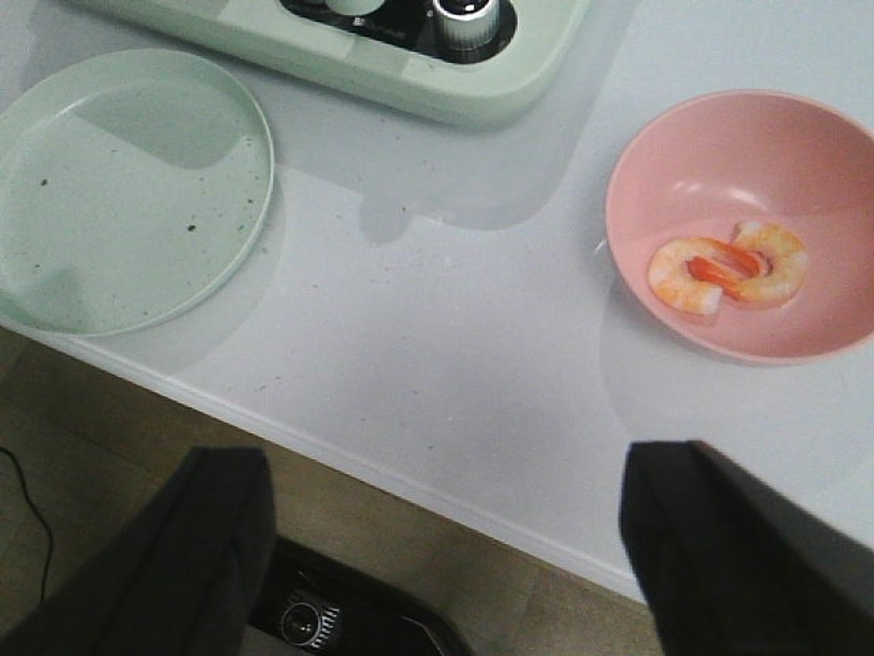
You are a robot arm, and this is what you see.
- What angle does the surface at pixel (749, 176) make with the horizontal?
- approximately 57°
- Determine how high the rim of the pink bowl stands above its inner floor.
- approximately 4.9cm
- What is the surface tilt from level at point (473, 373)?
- approximately 0°
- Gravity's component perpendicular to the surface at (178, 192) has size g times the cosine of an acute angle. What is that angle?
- approximately 1°
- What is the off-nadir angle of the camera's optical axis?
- approximately 19°
